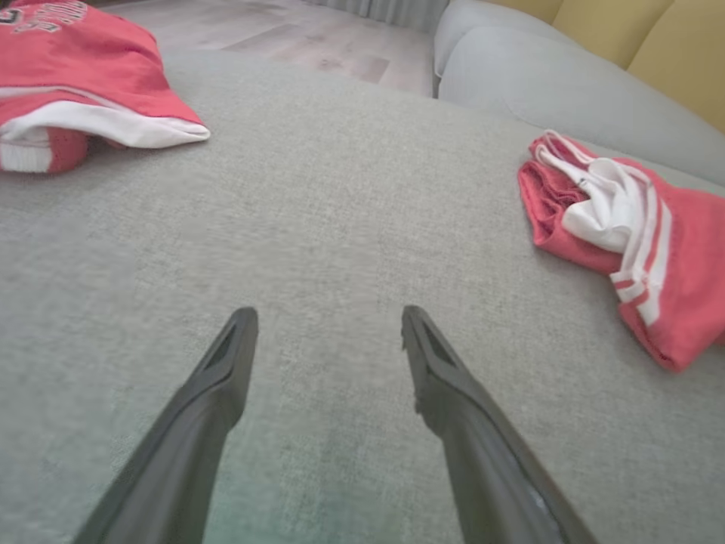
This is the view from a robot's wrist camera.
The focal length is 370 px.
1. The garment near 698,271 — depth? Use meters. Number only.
0.181
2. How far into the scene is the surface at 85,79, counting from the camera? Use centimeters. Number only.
19.1
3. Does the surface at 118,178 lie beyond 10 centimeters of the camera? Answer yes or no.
yes
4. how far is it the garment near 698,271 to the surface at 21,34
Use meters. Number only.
0.376
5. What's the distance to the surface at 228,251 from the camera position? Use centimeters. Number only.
16.2
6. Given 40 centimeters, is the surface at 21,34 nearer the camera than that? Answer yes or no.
yes
